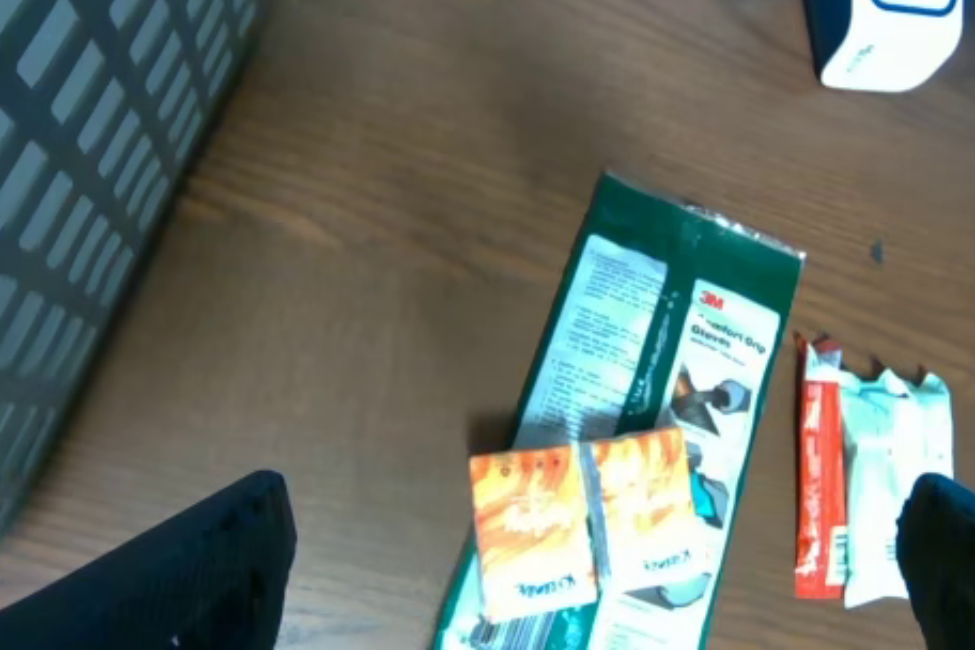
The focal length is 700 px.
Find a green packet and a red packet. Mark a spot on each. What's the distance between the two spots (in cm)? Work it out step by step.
Green packet: at (659, 343), depth ≈ 40.5 cm
Red packet: at (822, 561), depth ≈ 39.5 cm
Gap across the image ≈ 15.4 cm
Depth gap = 40.5 − 39.5 = 1.0 cm
Straight-line distance = √(gap across the image² + depth gap²) = √(15.4² + 1.0²) = 15.4 cm
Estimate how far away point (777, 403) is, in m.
0.422
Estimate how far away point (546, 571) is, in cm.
32.8
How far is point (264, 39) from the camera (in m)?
0.404
